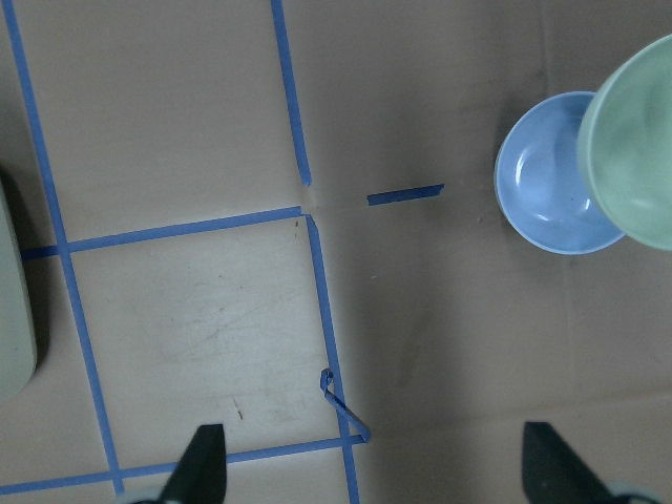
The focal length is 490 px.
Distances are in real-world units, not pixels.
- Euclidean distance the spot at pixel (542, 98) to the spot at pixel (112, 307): 0.46m
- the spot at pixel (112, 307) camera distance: 0.47m
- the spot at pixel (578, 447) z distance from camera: 0.50m
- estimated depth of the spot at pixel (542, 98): 0.45m
